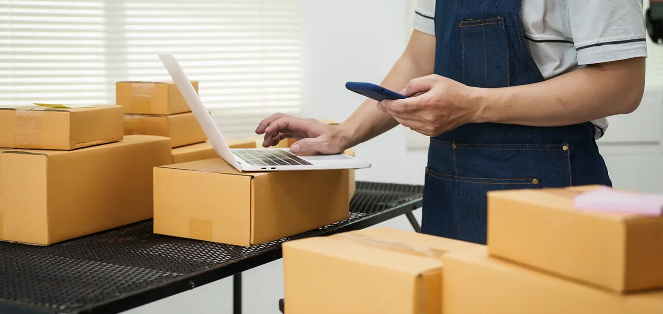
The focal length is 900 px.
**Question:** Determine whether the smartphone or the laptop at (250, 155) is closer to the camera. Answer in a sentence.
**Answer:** Weighing the smartphone against the laptop at (250, 155) for camera distance, the nearer is the smartphone.

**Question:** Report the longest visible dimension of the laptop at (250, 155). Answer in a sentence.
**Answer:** The physical length of the laptop at (250, 155) comes to roughly 0.37 metres.

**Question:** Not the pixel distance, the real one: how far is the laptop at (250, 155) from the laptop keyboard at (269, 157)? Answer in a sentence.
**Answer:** The distance from the laptop at (250, 155) to the laptop keyboard at (269, 157) is 0.04 metres.

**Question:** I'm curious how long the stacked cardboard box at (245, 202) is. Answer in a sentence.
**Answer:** The overall length of the stacked cardboard box at (245, 202) works out to 0.30 metres.

